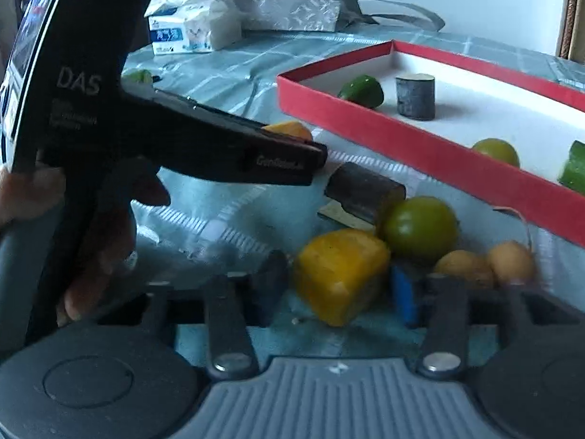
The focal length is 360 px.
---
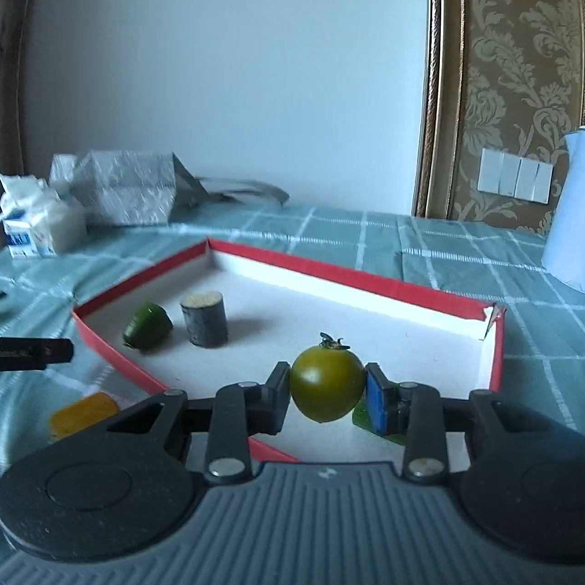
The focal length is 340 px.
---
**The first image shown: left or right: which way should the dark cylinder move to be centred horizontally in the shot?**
left

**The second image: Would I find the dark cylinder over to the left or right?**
left

